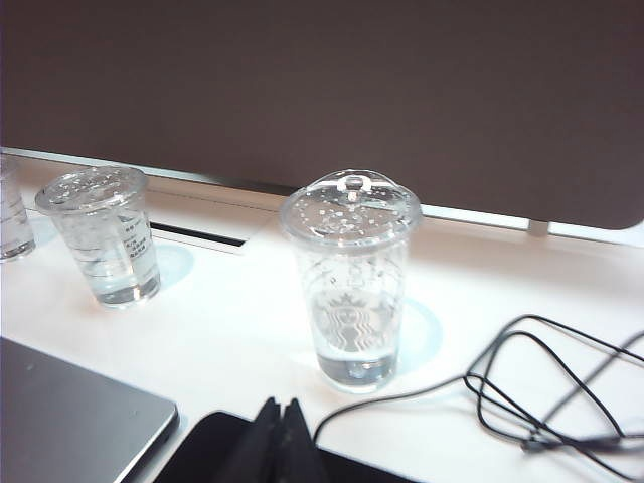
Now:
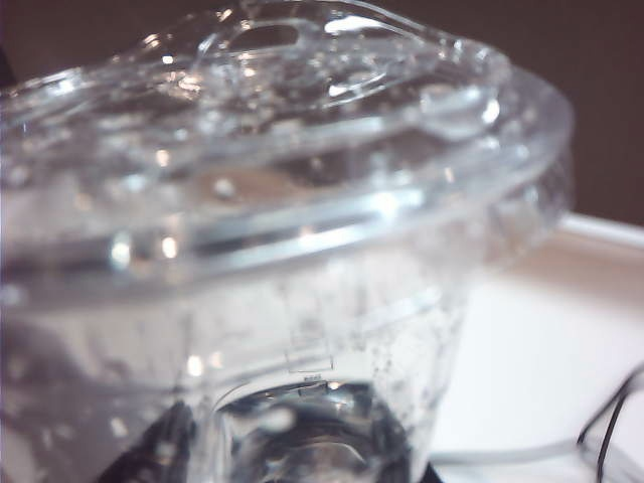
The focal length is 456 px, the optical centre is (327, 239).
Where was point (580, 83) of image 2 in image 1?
[453, 99]
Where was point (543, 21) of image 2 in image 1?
[421, 53]
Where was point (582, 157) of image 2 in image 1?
[463, 158]
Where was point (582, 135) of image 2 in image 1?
[460, 141]
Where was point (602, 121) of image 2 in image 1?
[473, 129]
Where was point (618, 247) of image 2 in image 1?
[501, 229]
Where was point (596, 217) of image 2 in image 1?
[480, 207]
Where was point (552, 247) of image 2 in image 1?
[450, 233]
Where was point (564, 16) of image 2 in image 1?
[435, 48]
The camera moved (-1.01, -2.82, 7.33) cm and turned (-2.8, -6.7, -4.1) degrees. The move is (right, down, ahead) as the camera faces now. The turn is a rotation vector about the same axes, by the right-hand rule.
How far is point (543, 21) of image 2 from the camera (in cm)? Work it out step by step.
Match in image 1: (421, 53)
Lens distortion: small
Corrected for the turn = (421, 53) rotated by (2.8, 6.7, 4.1) degrees = (496, 29)
Parallax in x = 496 - 543 = -47 px
Pixels from centre = 496 - 327 = 169 px
Depth = (focal length · move right - pixels from centre · move ahead) / parallax = (456 · (-1.01) - 169 · 7.33) / (-47) = (-460.56 - 1238.77) / (-47) = -1699.33 / (-47) = 36.2 cm
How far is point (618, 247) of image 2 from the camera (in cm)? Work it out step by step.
Match in image 1: (501, 229)
Lens distortion: small
Corrected for the turn = (501, 229) rotated by (2.8, 6.7, 4.1) degrees = (567, 221)
Parallax in x = 567 - 618 = -51 px
Pixels from centre = 567 - 327 = 240 px
Depth = (focal length · move right - pixels from centre · move ahead) / parallax = (456 · (-1.01) - 240 · 7.33) / (-51) = (-460.56 - 1759.2) / (-51) = -2219.76 / (-51) = 43.5 cm
